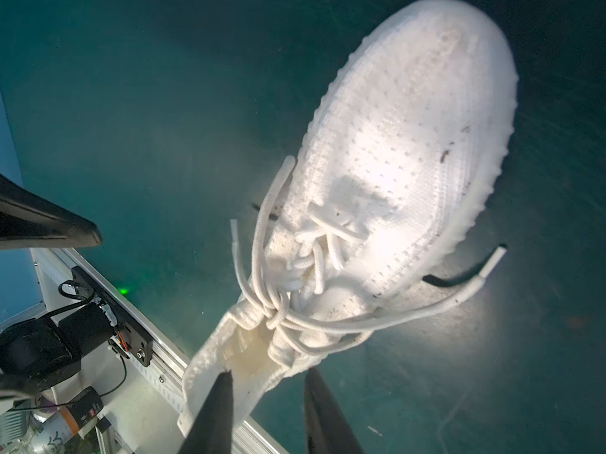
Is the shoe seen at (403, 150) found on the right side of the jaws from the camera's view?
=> yes
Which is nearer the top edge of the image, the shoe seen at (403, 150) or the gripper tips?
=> The shoe seen at (403, 150) is nearer the top of the image than the gripper tips.
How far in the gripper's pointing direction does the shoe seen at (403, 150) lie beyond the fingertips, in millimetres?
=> Estimated 66 mm.
